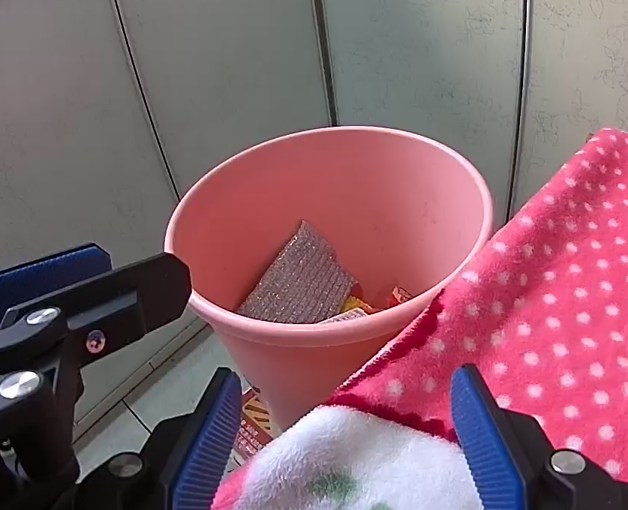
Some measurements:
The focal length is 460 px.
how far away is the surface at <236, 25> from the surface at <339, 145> 387 millimetres
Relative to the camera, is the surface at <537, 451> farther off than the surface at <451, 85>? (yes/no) No
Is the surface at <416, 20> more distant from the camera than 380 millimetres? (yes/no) Yes
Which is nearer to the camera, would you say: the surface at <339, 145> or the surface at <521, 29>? The surface at <339, 145>
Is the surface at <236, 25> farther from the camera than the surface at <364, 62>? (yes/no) No
